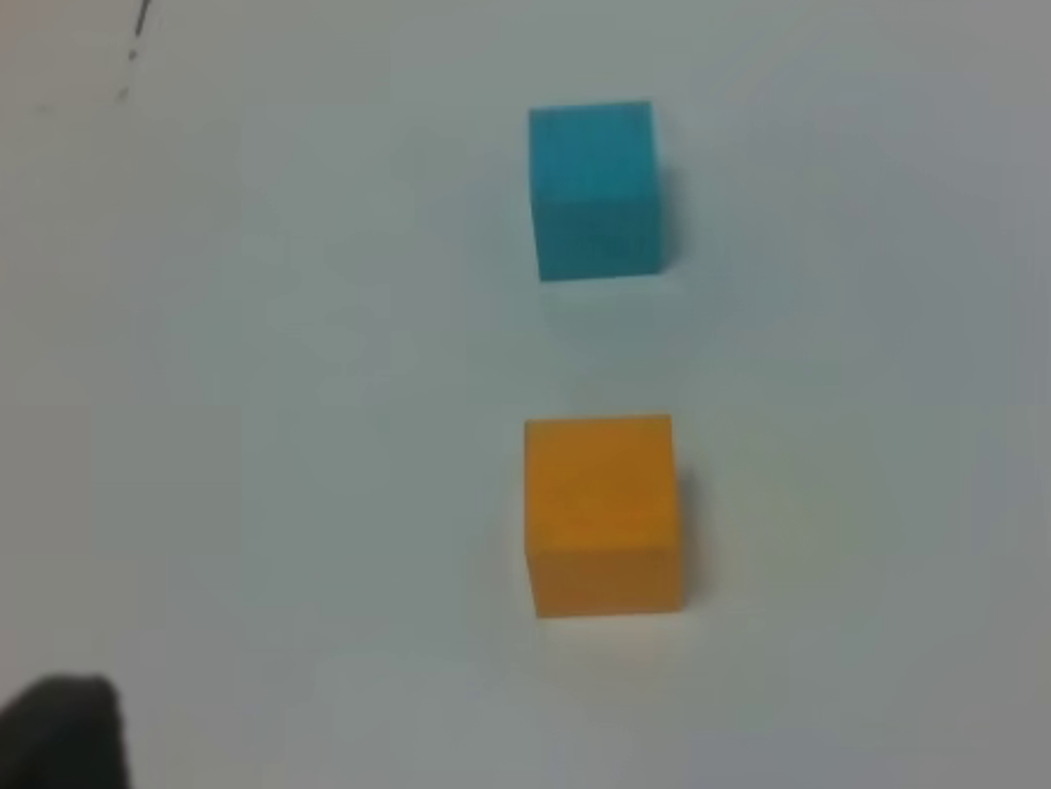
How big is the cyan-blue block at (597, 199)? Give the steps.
True size: about 5.5 cm
Edges: (591, 106), (603, 276)
Apparent size = sqrt((603 - 591)^2 + (276 - 106)^2) = 170 px
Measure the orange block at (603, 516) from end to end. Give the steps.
True size: about 5.3 cm
Edges: (599, 417), (607, 613)
Apparent size = sqrt((607 - 599)^2 + (613 - 417)^2) = 196 px
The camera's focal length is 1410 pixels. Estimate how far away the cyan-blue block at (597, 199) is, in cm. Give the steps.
Distance from the camera = focal length * true size / apparent size = 1410 * 5.5 / 170 = 45.6 cm
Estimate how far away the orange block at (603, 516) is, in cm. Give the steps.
Distance from the camera = focal length * true size / apparent size = 1410 * 5.3 / 196 = 38.1 cm
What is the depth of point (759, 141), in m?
0.497
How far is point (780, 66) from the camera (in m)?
0.521
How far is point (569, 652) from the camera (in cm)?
37.8
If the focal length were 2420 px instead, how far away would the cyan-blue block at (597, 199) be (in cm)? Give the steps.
Distance from the camera = focal length * true size / apparent size = 2420 * 5.5 / 170 = 78.3 cm
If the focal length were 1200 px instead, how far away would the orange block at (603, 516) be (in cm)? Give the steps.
Distance from the camera = focal length * true size / apparent size = 1200 * 5.3 / 196 = 32.4 cm
